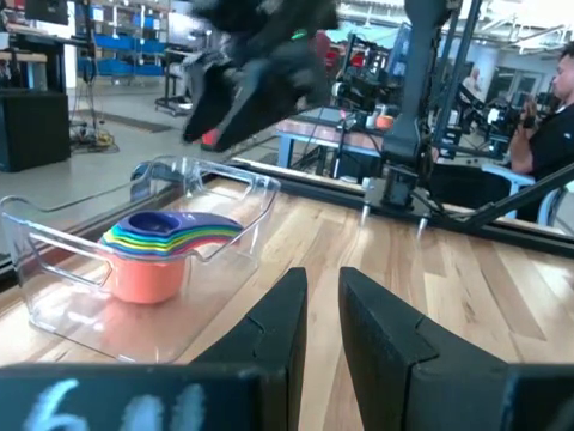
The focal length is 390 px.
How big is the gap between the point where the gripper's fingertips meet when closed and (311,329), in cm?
29.4

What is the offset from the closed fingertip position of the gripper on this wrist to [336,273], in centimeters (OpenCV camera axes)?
(5.4, 5.6, 39.4)

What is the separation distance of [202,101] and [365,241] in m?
0.35

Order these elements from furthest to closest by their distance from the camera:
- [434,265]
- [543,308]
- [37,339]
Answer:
[434,265], [543,308], [37,339]

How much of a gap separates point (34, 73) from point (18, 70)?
0.11 metres

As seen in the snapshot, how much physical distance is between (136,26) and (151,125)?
105.0cm

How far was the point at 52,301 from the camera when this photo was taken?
1.210ft

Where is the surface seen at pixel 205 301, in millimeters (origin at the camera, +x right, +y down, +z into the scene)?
(-85, 89, 405)

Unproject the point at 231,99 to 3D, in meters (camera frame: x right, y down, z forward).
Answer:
(-0.056, -0.115, 0.389)

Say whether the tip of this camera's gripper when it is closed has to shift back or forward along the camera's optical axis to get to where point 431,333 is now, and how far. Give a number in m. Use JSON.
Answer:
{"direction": "back", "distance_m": 0.042}

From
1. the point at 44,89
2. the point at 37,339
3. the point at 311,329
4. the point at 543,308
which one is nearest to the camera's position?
the point at 37,339

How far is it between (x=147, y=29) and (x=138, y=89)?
0.63 m

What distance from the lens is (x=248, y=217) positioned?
0.64 m

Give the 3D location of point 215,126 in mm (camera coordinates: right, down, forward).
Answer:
(-71, -88, 387)

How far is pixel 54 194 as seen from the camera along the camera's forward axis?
2861mm

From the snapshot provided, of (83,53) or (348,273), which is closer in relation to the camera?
(348,273)

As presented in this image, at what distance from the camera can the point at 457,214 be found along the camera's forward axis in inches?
29.31

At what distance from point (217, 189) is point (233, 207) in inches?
3.62

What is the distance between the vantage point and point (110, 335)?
0.34 metres

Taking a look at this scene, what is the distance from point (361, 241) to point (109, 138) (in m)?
3.98

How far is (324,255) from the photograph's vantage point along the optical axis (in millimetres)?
549

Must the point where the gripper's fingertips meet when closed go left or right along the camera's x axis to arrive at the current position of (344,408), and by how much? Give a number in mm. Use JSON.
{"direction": "right", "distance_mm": 34}

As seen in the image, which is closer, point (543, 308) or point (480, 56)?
point (543, 308)

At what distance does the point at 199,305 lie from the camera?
397 mm

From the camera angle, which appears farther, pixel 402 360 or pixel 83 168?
pixel 83 168

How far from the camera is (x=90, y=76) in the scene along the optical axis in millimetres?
3621

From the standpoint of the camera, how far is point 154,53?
3.99 meters
